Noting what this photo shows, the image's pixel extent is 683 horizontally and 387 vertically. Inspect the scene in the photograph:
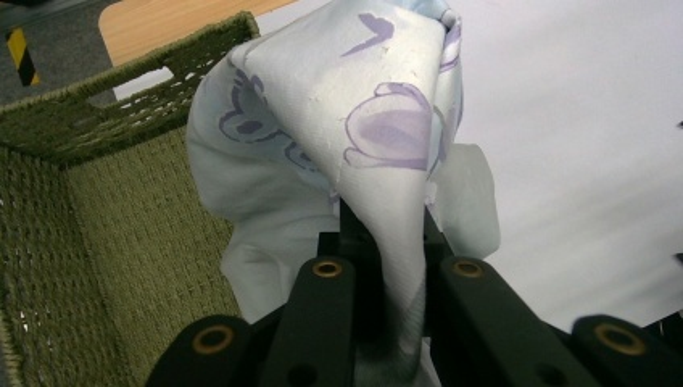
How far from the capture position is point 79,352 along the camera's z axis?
1.013 ft

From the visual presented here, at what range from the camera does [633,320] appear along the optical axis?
0.38 metres

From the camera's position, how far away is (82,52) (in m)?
1.08

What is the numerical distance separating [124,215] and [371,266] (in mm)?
381

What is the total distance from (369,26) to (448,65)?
0.02 meters

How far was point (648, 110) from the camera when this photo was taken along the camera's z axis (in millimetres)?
406

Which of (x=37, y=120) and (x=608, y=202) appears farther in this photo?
(x=608, y=202)

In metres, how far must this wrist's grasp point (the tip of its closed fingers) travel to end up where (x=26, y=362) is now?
0.31

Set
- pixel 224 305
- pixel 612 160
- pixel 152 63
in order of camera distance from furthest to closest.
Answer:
pixel 612 160 → pixel 224 305 → pixel 152 63

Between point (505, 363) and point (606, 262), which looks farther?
point (606, 262)

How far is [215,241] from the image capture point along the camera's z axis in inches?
14.66

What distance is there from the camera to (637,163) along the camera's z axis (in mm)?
399

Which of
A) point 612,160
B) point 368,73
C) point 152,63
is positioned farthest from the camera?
point 612,160

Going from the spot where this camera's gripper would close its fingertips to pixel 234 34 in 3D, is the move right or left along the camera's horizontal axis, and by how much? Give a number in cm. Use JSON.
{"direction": "left", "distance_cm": 10.1}

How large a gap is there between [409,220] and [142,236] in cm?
37.7

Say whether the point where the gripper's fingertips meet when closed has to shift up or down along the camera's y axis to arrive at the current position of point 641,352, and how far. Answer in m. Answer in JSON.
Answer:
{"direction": "down", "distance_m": 0.017}

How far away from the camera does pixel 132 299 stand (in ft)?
1.20

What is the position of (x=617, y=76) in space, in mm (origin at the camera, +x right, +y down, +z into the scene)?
(327, -139, 411)

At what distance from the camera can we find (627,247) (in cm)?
38.7

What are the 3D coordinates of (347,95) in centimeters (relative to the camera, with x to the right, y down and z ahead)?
(0.1, -2.4, 8.5)

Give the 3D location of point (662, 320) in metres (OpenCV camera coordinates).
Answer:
(0.349, 0.137, 0.378)

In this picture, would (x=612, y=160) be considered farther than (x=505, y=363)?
Yes

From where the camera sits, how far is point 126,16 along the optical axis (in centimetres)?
42.8

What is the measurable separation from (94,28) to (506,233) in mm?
1313

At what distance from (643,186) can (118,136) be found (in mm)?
583

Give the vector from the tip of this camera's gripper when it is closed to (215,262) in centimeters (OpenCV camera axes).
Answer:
(-14.4, 6.5, 25.6)

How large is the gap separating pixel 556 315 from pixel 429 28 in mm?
395
